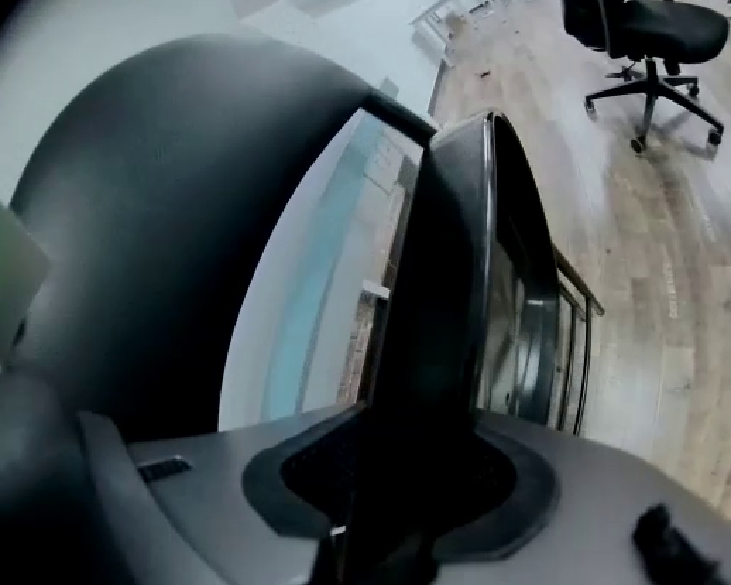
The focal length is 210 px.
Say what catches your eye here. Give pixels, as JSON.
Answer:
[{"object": "chair", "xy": [668, 33]}]

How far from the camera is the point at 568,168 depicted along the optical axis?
61.1cm

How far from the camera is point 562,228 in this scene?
0.60m

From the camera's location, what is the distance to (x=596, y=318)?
1.488 ft

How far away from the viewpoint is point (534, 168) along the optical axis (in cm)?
75.2

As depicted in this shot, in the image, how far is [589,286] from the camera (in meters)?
0.48

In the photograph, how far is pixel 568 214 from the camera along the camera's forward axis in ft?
1.94

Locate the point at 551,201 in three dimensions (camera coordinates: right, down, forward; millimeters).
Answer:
(760, -397, 660)

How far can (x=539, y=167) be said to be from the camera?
0.73 metres

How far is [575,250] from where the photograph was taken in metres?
0.55
